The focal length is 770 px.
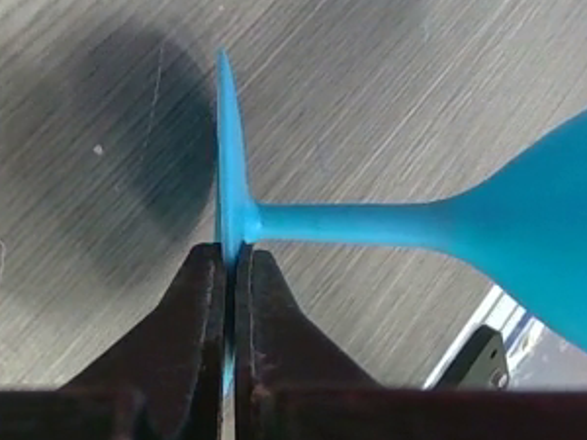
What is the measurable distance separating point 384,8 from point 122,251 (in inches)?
4.31

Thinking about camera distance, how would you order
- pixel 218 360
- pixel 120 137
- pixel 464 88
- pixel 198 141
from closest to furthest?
1. pixel 218 360
2. pixel 120 137
3. pixel 198 141
4. pixel 464 88

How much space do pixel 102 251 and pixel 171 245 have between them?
0.074 ft

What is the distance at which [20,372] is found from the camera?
7.07 inches

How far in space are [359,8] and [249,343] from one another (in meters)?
0.150

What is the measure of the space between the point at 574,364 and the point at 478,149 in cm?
27.0

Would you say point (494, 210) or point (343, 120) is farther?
point (343, 120)

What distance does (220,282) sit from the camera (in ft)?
0.402

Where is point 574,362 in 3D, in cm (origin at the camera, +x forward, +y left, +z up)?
(53.4, -18.8, -9.5)

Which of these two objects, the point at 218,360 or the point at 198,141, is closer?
the point at 218,360

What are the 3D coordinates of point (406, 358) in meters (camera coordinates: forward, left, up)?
(0.351, -0.049, -0.061)

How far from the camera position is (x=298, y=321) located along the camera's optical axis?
105mm

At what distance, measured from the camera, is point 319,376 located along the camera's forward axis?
0.284 ft

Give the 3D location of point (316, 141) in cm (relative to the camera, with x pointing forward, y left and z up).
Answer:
(23.3, -0.7, 2.4)

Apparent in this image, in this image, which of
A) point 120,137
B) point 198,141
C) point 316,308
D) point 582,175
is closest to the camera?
point 582,175

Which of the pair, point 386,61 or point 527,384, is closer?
point 386,61

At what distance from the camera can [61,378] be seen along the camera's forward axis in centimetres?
19.1

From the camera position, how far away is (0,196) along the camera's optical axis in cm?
15.5

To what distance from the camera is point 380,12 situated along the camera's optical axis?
0.761 ft

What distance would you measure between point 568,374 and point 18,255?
1.484 feet

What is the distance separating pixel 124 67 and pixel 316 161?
85 millimetres

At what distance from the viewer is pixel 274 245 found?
9.40 inches

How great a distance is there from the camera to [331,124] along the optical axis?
23.5 cm
